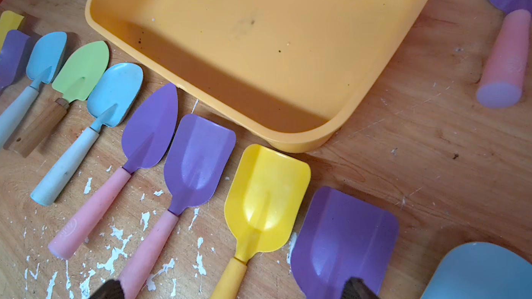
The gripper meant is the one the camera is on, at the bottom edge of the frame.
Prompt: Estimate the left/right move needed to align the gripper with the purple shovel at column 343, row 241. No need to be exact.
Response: right 0.09 m

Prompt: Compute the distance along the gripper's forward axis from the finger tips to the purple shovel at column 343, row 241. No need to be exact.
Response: about 0.10 m

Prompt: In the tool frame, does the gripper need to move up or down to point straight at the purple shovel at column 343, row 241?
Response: down

